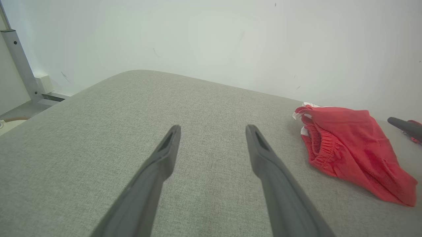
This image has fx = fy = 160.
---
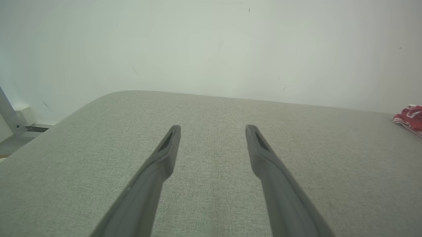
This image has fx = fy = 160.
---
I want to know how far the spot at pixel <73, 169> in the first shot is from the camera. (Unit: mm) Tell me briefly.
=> I'd say 191 mm.
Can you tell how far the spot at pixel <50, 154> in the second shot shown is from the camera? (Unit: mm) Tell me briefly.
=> Close to 243 mm.
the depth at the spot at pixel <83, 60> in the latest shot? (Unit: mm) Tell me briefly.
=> 584 mm from the camera.
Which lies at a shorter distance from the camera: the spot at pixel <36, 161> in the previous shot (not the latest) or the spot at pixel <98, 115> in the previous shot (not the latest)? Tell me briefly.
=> The spot at pixel <36, 161> in the previous shot (not the latest), I think.
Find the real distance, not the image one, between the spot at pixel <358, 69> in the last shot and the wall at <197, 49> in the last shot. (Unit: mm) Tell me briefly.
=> About 609 mm.
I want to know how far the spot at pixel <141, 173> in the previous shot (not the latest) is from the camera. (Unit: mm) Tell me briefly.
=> 70 mm.
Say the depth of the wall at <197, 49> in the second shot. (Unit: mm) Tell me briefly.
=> Around 563 mm.
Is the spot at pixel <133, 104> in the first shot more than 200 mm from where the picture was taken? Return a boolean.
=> true
